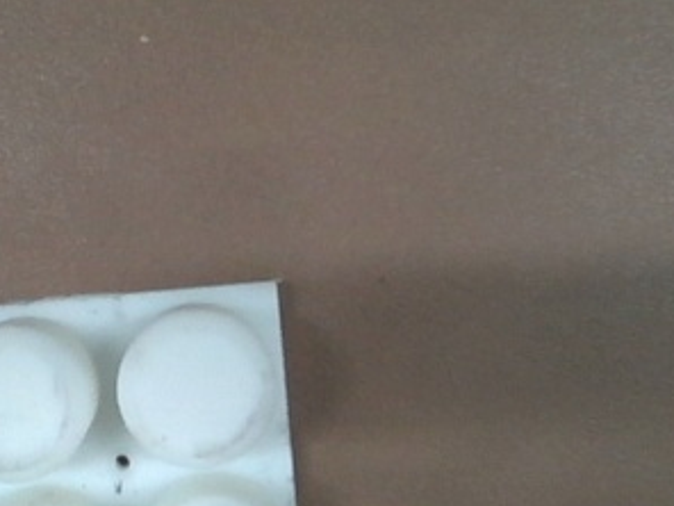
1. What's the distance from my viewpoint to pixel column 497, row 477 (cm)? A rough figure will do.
Roughly 17 cm.
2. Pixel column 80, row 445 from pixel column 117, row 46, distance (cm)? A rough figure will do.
Roughly 7 cm.
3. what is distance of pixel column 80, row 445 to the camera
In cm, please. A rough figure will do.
Roughly 16 cm.
